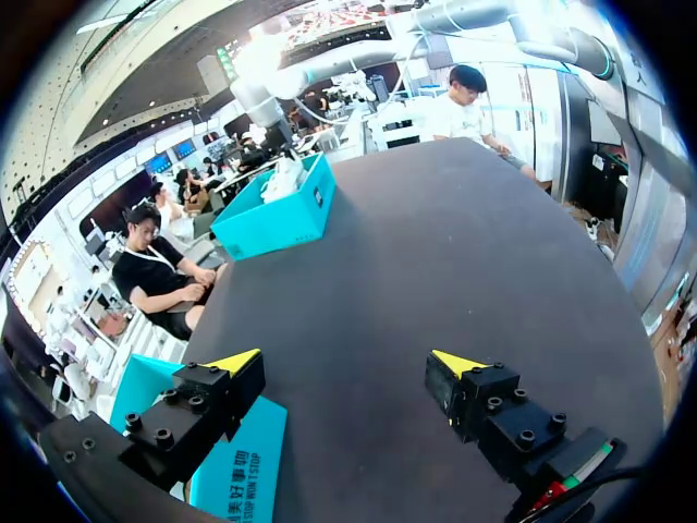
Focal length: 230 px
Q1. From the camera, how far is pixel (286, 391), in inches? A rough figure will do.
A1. 12

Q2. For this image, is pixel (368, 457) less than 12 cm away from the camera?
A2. no

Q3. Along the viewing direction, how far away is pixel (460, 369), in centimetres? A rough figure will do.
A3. 8

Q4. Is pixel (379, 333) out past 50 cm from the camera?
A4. no

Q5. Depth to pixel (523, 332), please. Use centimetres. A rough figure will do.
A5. 25

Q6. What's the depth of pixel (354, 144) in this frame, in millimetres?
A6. 2449

